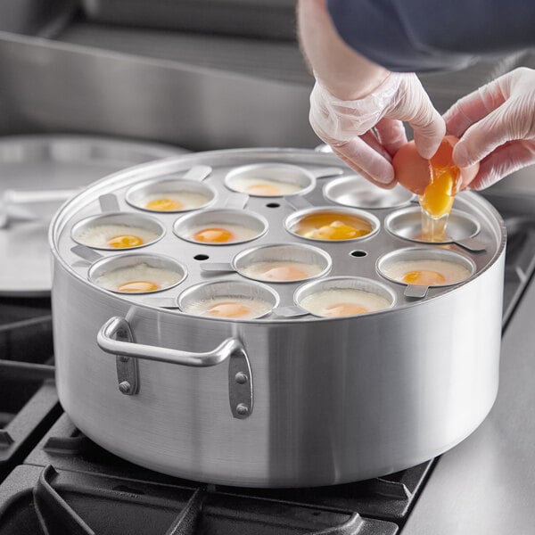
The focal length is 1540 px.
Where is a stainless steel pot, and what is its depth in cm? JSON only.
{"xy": [275, 359], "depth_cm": 106.9}
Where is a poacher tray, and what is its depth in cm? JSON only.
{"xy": [272, 227], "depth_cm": 129.3}
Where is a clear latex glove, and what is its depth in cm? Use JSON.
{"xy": [377, 126], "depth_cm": 128.0}
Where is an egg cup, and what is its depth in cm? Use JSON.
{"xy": [229, 294], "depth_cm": 120.3}
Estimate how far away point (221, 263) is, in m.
1.222
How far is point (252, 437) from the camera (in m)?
1.094
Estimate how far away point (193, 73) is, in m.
1.712
